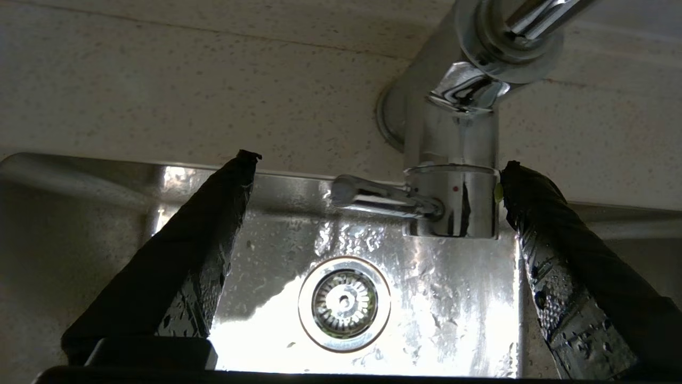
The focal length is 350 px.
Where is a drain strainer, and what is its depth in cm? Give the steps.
Pixel: (344, 300)
Edge pixels: (344, 257), (344, 351)
Span in the image = 351 - 257 = 94 px
Real span ≈ 11.6 cm
Depth = focal length × real span / span in the image = 350 × 11.6 / 94 = 43.2 cm
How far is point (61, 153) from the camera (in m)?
0.21
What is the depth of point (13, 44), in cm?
21.0
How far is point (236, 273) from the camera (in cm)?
41.3
